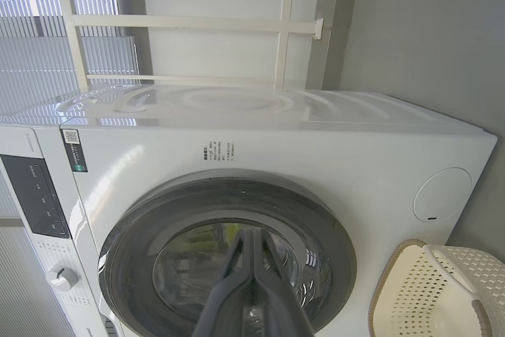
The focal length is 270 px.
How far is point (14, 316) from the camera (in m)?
1.659
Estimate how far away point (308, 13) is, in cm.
96.8
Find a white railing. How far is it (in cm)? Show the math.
Location: (282, 27)
Opposite edges: (69, 41), (287, 41)
Span in the image = 287 - 69 = 218 px
Actual span ~ 74.1 cm
Distance = focal length * actual span / span in the image = 270 * 74.1 / 218 = 91.8 cm
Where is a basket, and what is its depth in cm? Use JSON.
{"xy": [460, 320], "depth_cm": 51.7}
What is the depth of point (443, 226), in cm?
48.0
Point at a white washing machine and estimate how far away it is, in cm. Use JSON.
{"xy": [149, 167], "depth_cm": 40.4}
